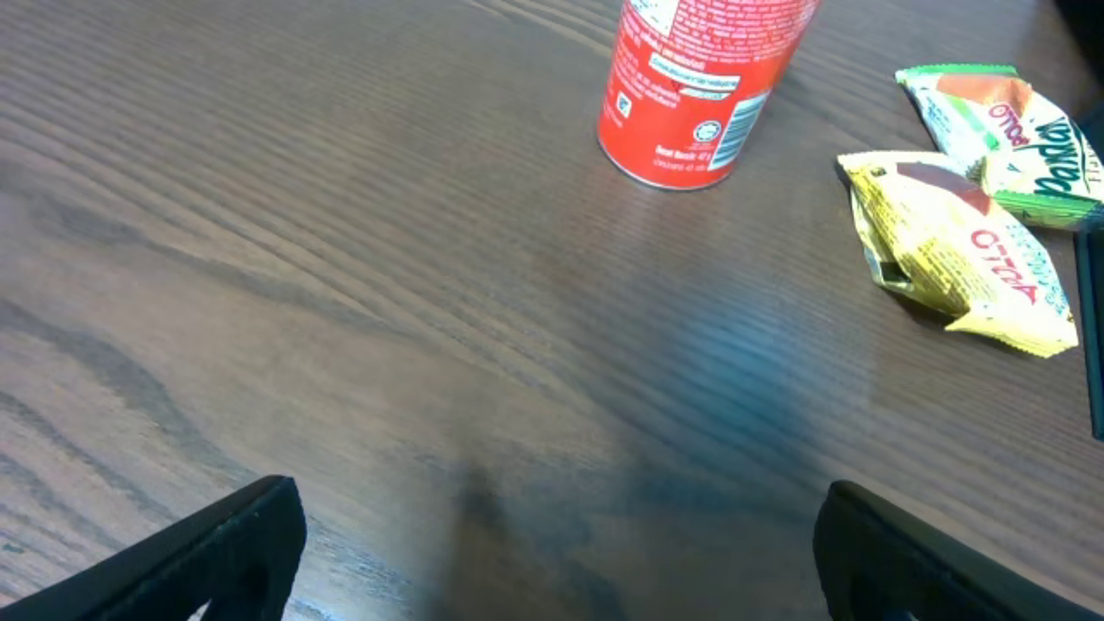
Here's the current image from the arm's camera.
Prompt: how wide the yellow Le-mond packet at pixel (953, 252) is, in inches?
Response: Looks like 1.8 inches.

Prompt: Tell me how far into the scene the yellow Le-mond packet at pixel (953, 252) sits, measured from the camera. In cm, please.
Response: 20.8 centimetres from the camera.

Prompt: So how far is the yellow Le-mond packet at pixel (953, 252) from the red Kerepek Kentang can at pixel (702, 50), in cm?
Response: Around 12.1 centimetres, point to point.

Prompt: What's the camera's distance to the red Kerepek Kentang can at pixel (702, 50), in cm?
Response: Looks like 18.8 centimetres.

